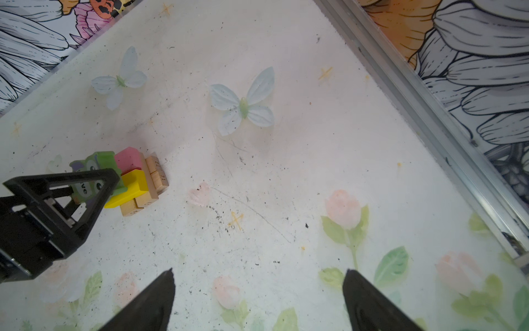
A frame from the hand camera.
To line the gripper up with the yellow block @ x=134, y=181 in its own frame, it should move 0.16 metres to the left and 0.03 metres down.
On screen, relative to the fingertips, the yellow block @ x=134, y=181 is higher.
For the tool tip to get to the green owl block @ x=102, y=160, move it 0.18 metres to the left, 0.01 metres up and 0.14 metres forward.
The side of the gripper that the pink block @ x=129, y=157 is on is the left.
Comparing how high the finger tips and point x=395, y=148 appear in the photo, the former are lower.
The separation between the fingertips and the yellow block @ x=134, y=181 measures 0.23 metres.
